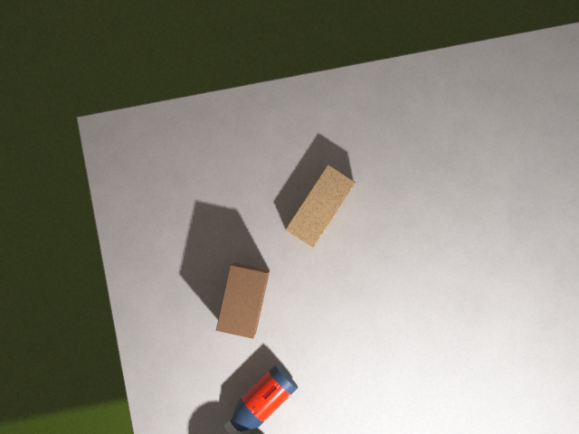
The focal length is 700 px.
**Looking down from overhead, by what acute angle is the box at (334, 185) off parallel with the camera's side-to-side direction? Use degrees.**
57

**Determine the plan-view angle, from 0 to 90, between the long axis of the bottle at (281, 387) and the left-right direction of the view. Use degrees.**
45

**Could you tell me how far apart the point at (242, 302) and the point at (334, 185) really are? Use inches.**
9.7

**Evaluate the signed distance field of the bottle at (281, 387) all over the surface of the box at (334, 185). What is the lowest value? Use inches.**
8.1

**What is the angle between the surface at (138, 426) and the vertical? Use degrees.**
90

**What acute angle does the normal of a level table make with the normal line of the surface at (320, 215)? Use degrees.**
0

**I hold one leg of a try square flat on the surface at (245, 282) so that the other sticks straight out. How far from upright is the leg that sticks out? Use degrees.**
0

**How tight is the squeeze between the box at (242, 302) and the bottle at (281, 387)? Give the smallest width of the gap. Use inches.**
2.4

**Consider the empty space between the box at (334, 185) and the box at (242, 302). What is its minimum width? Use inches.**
2.9

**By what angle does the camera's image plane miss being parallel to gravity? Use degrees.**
88

